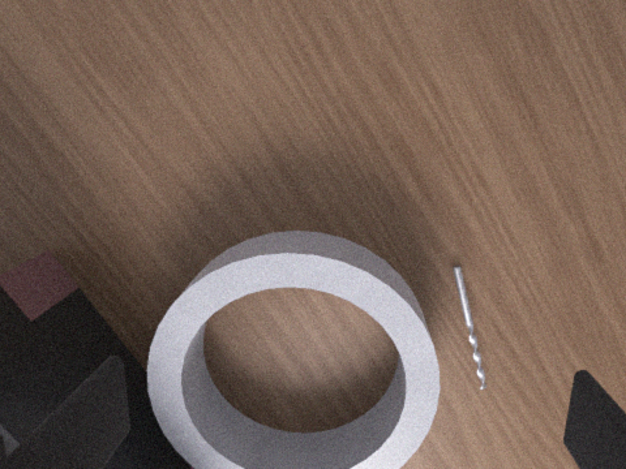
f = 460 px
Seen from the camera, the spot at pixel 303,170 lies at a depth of 15.8 centimetres.
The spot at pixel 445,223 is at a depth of 15.9 centimetres.
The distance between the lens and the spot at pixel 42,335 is 15.3 centimetres.
